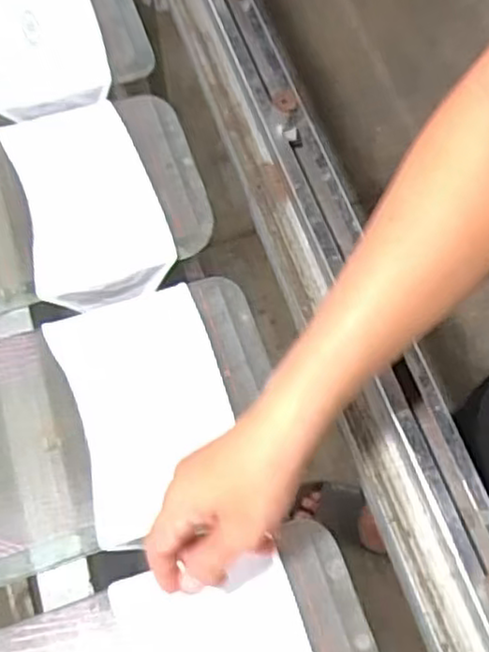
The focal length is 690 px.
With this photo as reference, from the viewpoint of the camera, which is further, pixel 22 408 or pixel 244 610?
pixel 22 408

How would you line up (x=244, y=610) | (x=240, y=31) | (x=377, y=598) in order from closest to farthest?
(x=244, y=610) → (x=240, y=31) → (x=377, y=598)

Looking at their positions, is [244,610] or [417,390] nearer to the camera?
[244,610]

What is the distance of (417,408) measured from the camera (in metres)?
0.591

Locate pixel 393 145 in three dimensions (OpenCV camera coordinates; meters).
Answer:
(0.388, -0.468, 1.774)

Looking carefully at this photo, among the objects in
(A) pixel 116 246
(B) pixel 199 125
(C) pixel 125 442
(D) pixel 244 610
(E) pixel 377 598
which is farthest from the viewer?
(B) pixel 199 125

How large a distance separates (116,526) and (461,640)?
277 millimetres

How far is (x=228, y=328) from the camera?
2.064ft

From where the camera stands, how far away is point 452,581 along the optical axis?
20.75 inches

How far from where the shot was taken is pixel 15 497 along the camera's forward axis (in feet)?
1.872

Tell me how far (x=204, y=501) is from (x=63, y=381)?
22.2cm

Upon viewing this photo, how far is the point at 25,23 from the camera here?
0.783 metres

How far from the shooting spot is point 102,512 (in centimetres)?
56.2

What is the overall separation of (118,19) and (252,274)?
32.56 inches

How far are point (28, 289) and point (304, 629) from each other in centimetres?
37.8

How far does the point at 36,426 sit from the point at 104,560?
126 mm

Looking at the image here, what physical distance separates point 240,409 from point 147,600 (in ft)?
0.539

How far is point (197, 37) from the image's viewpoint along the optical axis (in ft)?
2.600

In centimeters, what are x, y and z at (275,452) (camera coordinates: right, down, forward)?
(1.9, 7.7, 42.3)

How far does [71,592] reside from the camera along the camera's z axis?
54.3cm

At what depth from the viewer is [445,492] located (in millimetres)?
545

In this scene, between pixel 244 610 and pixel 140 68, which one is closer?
pixel 244 610

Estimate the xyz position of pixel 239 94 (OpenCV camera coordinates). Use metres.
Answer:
(-0.005, -0.252, 0.748)
